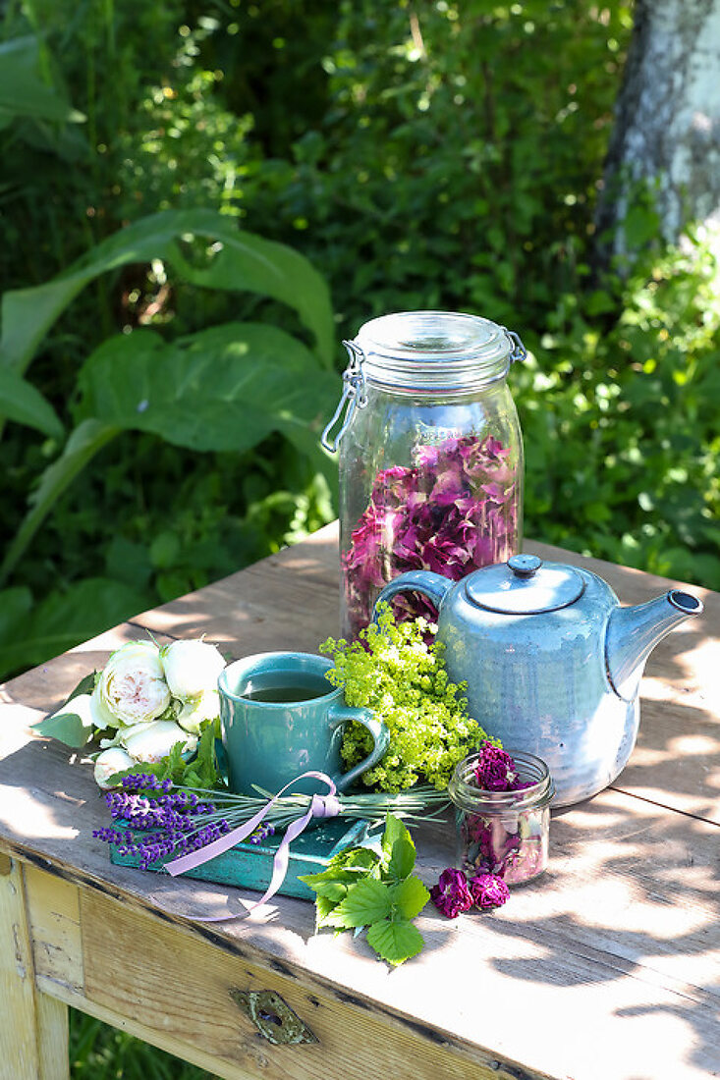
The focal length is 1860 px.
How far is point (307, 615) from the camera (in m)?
1.591
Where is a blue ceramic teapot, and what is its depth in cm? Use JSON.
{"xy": [548, 659], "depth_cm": 123.1}
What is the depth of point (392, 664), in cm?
127.5
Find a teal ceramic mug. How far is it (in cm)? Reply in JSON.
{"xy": [289, 724], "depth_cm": 124.3}
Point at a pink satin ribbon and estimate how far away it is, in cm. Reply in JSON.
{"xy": [248, 828], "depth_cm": 120.2}
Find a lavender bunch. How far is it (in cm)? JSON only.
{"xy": [226, 812], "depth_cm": 123.0}
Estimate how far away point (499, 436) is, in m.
1.381
